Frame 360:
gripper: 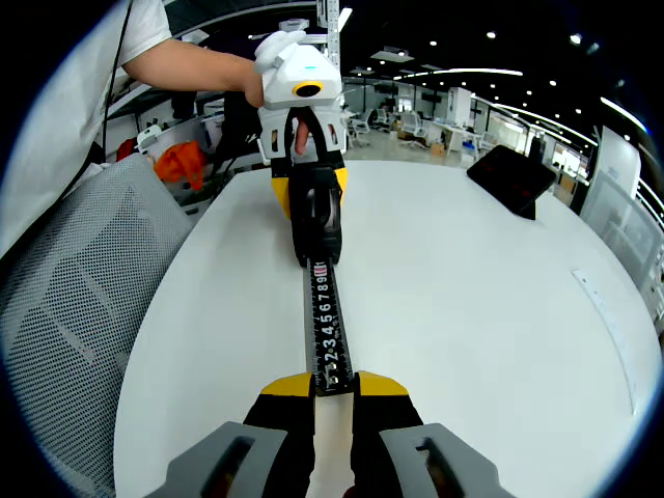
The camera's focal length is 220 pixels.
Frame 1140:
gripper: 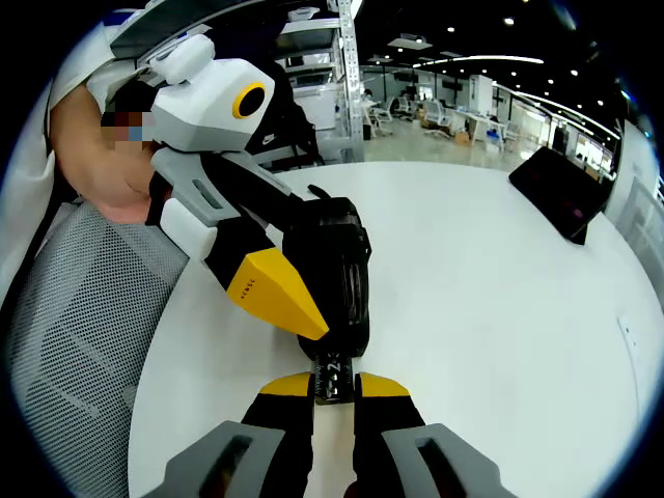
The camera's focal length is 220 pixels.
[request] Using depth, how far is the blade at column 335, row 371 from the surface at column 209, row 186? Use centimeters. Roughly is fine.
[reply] About 12 centimeters.
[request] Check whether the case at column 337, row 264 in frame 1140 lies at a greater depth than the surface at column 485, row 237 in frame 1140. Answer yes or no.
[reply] No.
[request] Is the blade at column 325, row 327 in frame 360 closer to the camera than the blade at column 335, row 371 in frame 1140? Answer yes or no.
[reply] No.
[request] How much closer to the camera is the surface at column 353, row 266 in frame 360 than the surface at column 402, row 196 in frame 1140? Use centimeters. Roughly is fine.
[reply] 10 centimeters.
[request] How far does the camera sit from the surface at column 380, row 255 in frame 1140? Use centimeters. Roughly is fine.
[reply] About 22 centimeters.
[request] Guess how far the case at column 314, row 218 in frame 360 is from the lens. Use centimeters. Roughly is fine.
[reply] About 18 centimeters.
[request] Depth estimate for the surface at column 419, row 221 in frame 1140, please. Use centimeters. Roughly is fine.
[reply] About 26 centimeters.
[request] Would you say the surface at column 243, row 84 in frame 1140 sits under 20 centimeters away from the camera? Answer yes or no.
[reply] Yes.
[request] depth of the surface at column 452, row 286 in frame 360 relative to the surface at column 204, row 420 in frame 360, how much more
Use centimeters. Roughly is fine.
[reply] About 9 centimeters.
